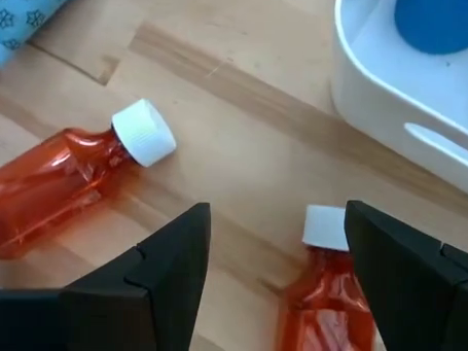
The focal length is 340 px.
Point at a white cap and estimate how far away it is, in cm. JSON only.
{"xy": [142, 129], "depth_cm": 15.5}
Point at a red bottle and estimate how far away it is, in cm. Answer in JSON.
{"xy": [19, 205], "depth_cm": 15.6}
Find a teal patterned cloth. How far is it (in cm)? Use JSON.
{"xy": [6, 6], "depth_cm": 17.3}
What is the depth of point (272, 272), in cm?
17.3
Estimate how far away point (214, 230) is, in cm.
17.7
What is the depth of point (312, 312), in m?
0.148
